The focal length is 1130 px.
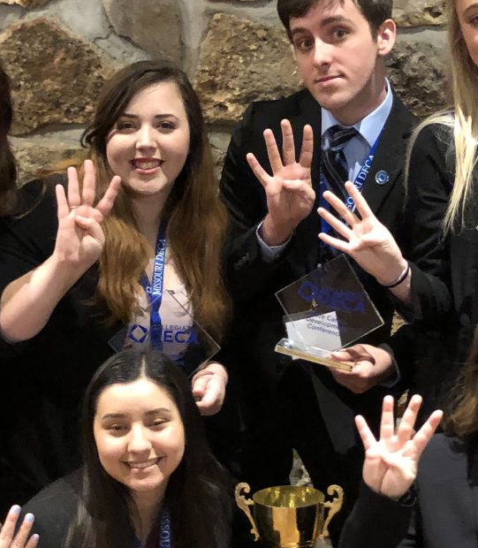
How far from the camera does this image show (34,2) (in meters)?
2.98

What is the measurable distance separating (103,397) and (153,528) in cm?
27

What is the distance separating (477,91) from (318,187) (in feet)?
1.29

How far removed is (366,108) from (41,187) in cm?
74

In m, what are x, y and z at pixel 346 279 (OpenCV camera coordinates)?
(0.22, 0.01, 2.34)

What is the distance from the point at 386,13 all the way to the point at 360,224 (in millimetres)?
566

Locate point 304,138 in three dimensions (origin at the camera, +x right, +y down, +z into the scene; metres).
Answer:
(0.14, -0.28, 2.38)

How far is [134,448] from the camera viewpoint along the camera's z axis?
6.70ft

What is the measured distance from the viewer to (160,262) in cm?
246

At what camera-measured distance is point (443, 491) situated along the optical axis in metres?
2.00

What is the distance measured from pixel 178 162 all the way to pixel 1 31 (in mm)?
797

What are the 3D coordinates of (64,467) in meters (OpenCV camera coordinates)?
(-0.38, 0.42, 2.44)

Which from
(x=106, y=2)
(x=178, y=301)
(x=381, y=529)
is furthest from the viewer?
(x=106, y=2)

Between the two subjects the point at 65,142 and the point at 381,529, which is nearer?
the point at 381,529

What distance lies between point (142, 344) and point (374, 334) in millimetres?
526

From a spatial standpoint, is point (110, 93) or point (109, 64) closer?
point (110, 93)

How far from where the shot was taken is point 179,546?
214 centimetres

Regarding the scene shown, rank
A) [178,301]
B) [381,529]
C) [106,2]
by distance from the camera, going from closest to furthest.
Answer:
[381,529]
[178,301]
[106,2]

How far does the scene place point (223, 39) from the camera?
2.95 meters

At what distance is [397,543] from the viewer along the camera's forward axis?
1931 mm

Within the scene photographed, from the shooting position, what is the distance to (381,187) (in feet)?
7.94

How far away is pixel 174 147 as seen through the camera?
97.7 inches

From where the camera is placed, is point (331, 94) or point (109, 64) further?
point (109, 64)
